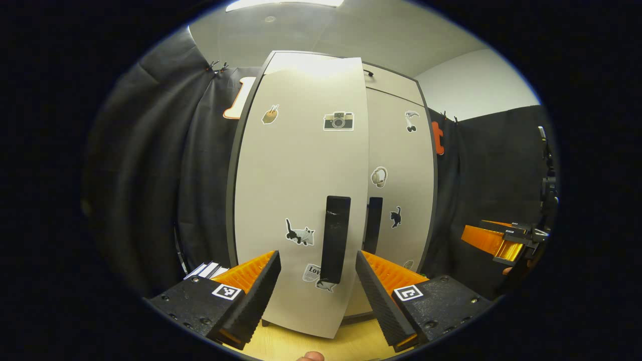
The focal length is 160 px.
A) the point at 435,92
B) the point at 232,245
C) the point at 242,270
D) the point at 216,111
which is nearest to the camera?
the point at 242,270

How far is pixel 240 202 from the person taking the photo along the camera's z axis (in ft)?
0.767

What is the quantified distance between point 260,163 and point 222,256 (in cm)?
60.1

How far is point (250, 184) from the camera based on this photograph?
23.4cm

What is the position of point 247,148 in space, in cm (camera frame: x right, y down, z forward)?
(-12.2, -6.5, 24.3)

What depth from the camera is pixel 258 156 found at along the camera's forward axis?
23.7cm

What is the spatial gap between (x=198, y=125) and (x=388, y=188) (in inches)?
30.12

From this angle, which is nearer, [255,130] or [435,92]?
[255,130]

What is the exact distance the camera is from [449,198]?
62.5 centimetres

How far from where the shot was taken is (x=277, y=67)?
0.880 ft

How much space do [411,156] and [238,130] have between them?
13.57 inches

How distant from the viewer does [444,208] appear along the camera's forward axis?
626 millimetres

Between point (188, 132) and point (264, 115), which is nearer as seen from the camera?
point (264, 115)

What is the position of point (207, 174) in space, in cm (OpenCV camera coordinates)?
(-45.7, -3.8, 53.7)

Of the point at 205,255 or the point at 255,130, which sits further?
the point at 205,255

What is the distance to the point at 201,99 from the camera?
1.659ft

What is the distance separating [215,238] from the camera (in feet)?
1.744

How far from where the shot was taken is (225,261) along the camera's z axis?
0.540m

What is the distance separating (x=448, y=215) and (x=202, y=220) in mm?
1142

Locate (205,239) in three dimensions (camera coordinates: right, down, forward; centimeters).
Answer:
(-48.1, 27.2, 50.9)

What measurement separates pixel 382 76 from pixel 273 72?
287 millimetres

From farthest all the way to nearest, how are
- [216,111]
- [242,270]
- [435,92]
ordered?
1. [435,92]
2. [216,111]
3. [242,270]

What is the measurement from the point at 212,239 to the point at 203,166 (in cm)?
35.1
